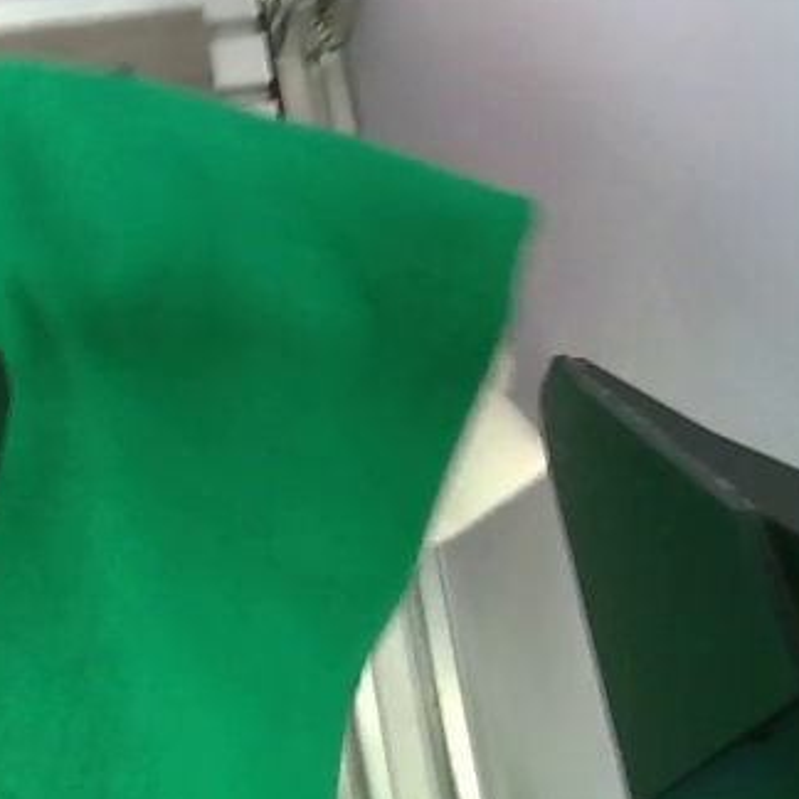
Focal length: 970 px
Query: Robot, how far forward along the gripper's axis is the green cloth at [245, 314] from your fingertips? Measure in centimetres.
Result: 4.5 cm
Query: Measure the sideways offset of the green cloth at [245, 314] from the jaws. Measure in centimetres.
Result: 0.6 cm left
